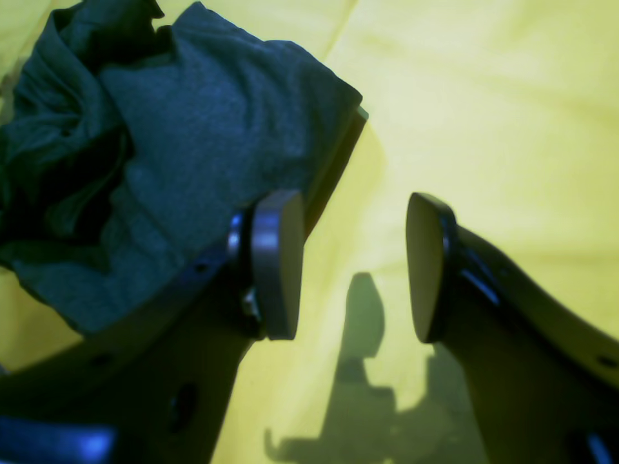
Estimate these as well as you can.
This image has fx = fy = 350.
<question>Tell me the distance from the viewpoint to the spot at pixel (x=46, y=60). I need it in m. Round it. Format: JSON</question>
<answer>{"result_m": 0.24}</answer>
<question>how far away is the T-shirt @ (x=149, y=161) from the camera in this shot
I need it in m. Round it. Format: JSON</question>
<answer>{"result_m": 0.23}</answer>
<question>Now find how far the T-shirt @ (x=149, y=161) is from the spot at pixel (x=403, y=167). I need it in m. Round it. Format: JSON</question>
<answer>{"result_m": 0.15}</answer>
<question>what depth is the spot at pixel (x=104, y=49) at
I need it in m. Round it. Format: JSON</question>
<answer>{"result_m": 0.24}</answer>
<question>Tell me the distance from the viewpoint to the spot at pixel (x=429, y=408). I need it in m. Round it. Format: JSON</question>
<answer>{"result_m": 0.19}</answer>
<question>Judging from the image, how far is the spot at pixel (x=338, y=212) from the spot at pixel (x=429, y=408)? I need it in m. Round it. Format: JSON</question>
<answer>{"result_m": 0.12}</answer>
